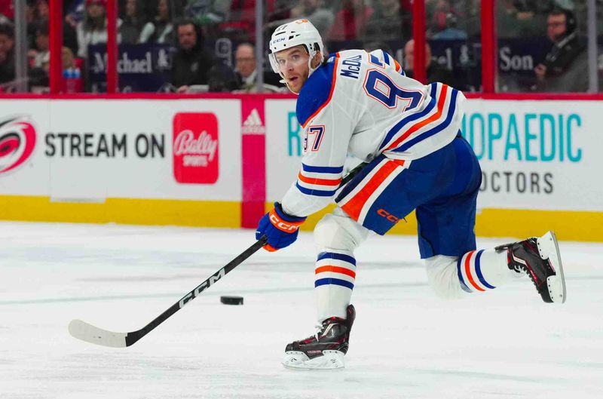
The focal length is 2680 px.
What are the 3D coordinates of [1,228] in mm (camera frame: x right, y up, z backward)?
(-1891, -181, -16937)

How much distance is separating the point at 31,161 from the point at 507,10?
4.08 meters

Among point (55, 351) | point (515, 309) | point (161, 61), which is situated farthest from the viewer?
point (161, 61)

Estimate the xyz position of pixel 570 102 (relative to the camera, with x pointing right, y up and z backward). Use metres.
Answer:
(1.48, 0.53, -14.78)

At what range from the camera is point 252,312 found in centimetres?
1043

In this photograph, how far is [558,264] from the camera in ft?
26.8

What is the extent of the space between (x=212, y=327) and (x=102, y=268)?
3.49 m

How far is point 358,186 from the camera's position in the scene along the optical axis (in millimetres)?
8047

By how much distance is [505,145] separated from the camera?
15.1m

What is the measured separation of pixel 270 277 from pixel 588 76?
10.1 feet

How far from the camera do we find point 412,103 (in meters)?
8.09

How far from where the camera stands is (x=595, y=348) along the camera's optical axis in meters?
8.72

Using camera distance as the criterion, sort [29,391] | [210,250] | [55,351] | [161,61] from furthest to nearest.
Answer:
[161,61] → [210,250] → [55,351] → [29,391]

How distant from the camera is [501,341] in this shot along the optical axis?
29.7ft

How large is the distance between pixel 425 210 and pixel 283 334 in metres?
1.21

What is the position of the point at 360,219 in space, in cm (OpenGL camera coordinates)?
(18, -6, -805)

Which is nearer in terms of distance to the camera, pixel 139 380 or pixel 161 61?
pixel 139 380

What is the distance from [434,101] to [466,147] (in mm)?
206

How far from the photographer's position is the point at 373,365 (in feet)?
27.0

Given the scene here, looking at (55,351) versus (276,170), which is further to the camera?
(276,170)

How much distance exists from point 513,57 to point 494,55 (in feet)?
0.46

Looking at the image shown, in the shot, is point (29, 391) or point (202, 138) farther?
point (202, 138)

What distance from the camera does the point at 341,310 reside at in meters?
8.09
